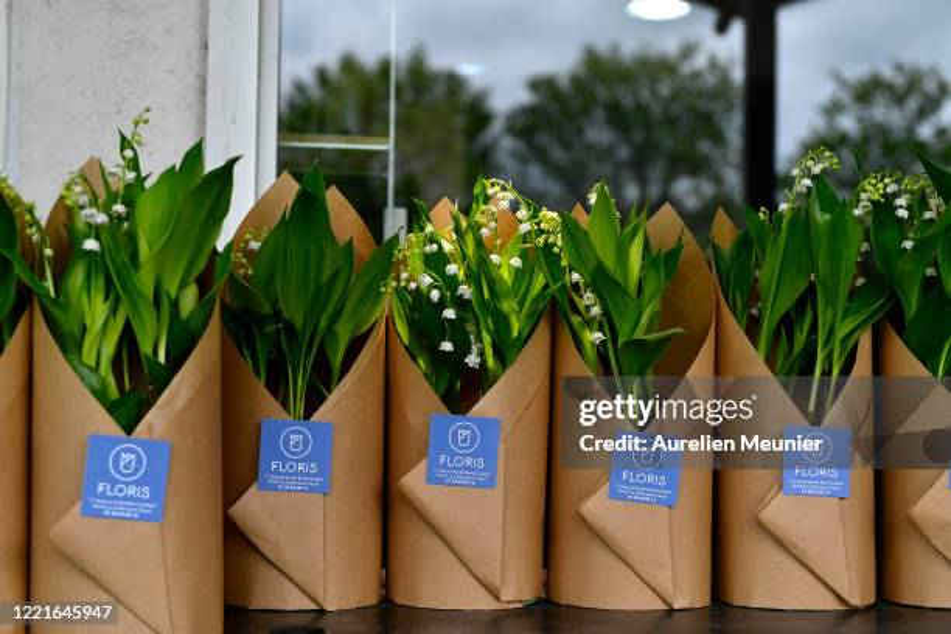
Measure the bouquet wrapped in brown paper at (128, 395) for me, longest side. Answer: 0.333 meters end to end.
check: width of the green leaf at (783, 275) < 0.02 meters? True or false? Answer: False
In this image, is the bouquet wrapped in brown paper at (128, 395) narrower than 0.07 meters? True or false? Answer: False
Quick question, how long is the brown kraft paper wrapping at (306, 522)? Answer: Somewhere around 0.305 meters.
Estimate the distance from the camera to the brown kraft paper wrapping at (306, 522). Answer: I'd estimate 1.062 meters.
More than 0.057 meters wide: is that true of the brown kraft paper wrapping at (306, 522)? True or false? Answer: True
